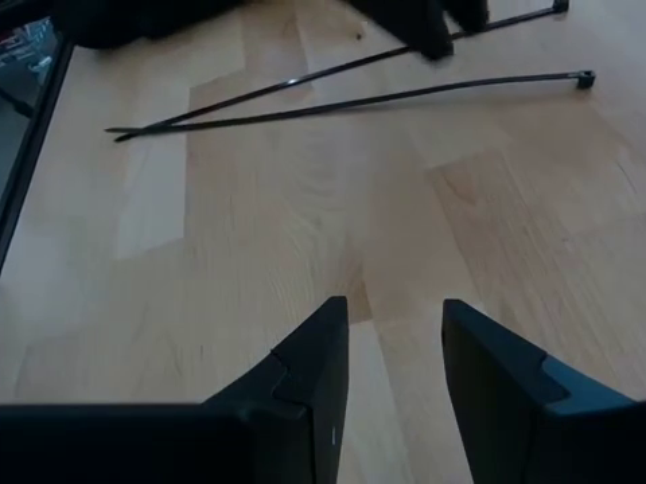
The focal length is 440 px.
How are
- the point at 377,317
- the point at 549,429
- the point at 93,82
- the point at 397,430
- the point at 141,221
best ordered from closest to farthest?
the point at 549,429 → the point at 397,430 → the point at 377,317 → the point at 141,221 → the point at 93,82

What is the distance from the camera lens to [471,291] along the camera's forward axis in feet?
0.583

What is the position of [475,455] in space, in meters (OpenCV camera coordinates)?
(0.029, 0.040, 0.080)

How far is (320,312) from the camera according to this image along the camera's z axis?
9.6 centimetres

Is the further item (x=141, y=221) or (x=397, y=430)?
(x=141, y=221)

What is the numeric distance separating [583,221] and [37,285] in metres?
0.288

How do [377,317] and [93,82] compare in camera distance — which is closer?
[377,317]

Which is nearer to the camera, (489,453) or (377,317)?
(489,453)

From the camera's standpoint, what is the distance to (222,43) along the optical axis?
0.345 m

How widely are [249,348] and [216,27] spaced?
282mm

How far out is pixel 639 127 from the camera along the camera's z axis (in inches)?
7.62

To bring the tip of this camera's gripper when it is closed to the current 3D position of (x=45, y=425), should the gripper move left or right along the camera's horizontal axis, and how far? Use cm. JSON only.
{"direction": "left", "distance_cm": 4.0}

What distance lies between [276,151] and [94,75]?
0.222 metres

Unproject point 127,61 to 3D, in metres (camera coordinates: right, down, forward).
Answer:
(-0.164, -0.152, 0.378)

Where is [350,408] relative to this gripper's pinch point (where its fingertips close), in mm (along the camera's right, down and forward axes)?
(-6, 45, 60)

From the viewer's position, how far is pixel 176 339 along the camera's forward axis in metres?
0.210

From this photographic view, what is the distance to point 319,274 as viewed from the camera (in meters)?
0.204

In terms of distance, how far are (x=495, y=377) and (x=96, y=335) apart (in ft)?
0.700

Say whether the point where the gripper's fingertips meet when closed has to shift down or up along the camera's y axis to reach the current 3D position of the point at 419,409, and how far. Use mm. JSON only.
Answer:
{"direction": "down", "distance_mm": 43}

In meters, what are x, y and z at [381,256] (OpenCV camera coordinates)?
(0.027, 0.006, 0.200)

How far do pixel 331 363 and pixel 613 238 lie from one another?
0.152 meters

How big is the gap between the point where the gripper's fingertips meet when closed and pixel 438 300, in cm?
7.8

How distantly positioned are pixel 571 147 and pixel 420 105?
0.272 ft

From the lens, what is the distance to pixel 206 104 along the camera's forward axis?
0.308m

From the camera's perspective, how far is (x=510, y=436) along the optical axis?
6.5 centimetres

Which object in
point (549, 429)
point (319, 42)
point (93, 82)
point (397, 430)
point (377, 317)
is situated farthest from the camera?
point (93, 82)

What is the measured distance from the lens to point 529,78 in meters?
0.228
